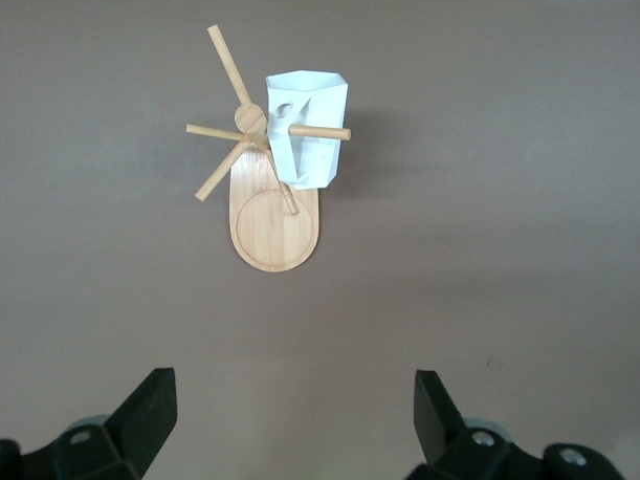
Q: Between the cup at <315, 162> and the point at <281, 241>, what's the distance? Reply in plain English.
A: The distance of the cup at <315, 162> from the point at <281, 241> is about 23.8 cm.
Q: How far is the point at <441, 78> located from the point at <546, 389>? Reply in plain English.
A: Measured point to point, the point at <441, 78> and the point at <546, 389> are 54.8 cm apart.
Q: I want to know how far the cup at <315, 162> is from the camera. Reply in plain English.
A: The depth at the cup at <315, 162> is 41.5 cm.
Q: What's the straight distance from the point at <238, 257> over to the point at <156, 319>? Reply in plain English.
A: Measured in 3D, the distance from the point at <238, 257> to the point at <156, 319> is 16.6 cm.
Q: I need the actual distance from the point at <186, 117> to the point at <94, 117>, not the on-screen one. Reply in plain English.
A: The distance from the point at <186, 117> to the point at <94, 117> is 13.7 cm.
